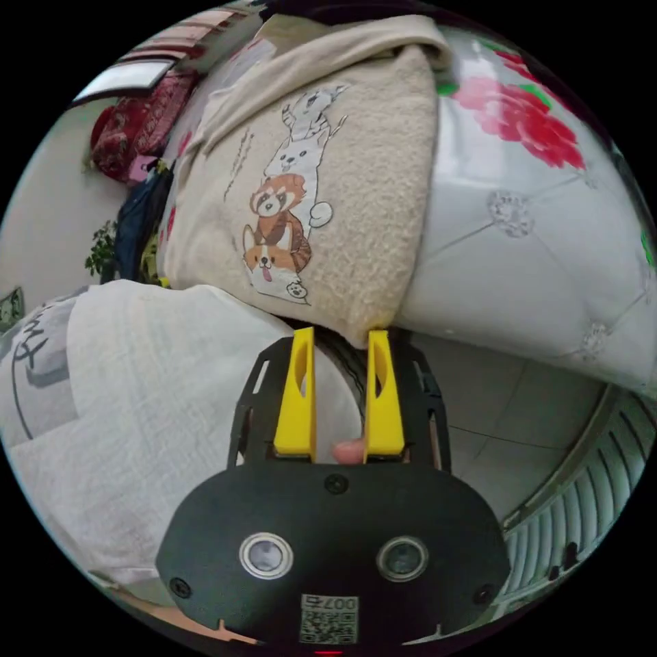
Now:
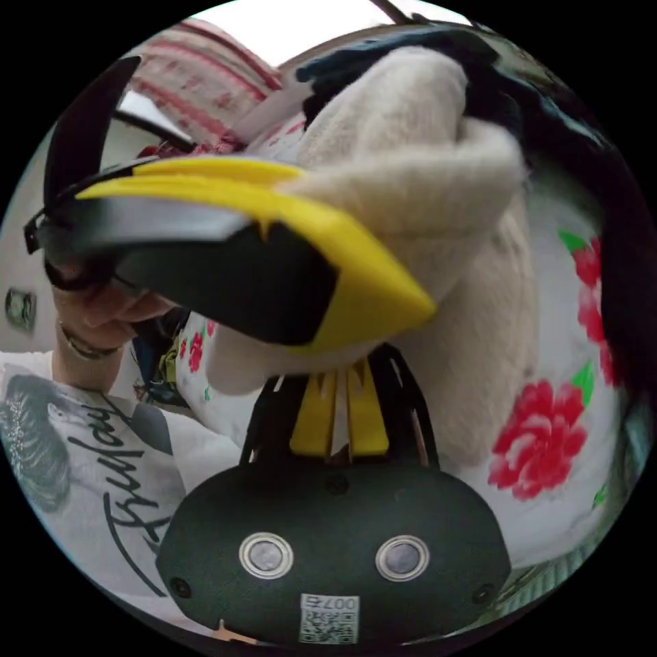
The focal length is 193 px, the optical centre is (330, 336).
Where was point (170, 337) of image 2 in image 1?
[143, 237]
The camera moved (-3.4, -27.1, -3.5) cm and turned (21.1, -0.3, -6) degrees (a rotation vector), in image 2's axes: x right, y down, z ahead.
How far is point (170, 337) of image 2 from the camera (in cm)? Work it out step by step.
Same point in image 1: (143, 237)
Lens distortion: too large to triangulate
Depth ≈ 65.9 cm
